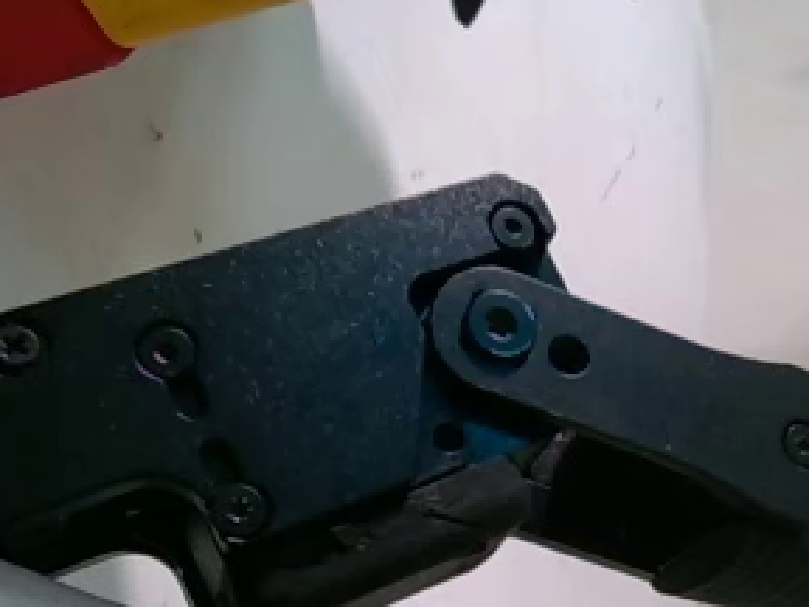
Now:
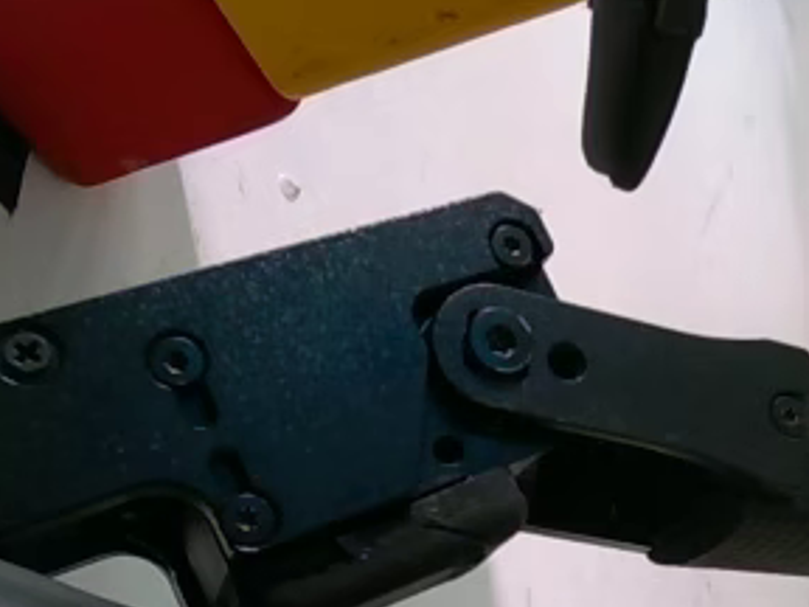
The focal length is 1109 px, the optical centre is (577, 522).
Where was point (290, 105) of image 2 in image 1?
[124, 51]
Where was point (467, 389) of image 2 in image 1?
moved
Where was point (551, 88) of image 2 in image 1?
[446, 61]
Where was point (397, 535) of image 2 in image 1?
on the gripper
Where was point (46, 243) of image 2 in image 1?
out of view
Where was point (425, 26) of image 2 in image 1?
out of view
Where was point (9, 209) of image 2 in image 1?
out of view
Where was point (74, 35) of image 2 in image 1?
out of view
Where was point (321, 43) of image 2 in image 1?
out of view
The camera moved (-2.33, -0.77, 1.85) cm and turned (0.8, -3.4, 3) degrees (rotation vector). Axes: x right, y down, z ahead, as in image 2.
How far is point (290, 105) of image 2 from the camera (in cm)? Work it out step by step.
In image 1: (124, 51)
Lens distortion: small
With the camera's turn undone = (124, 51) rotated by (-0.8, 3.4, -3) degrees = (179, 101)
Parallax in x = 179 - 290 = -111 px
Pixels from centre = 179 - 577 = -398 px
Depth = (focal length * move right - pixels from centre * move ahead) / parallax = (1109 * (-2.33) - (-398) * 1.85) / (-111) = (-2583.97 - (-736.3)) / (-111) = -1847.67 / (-111) = 16.6 cm
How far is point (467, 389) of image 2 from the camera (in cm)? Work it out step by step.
In image 1: it moved, so can't triangulate
Depth: about 8.8 cm
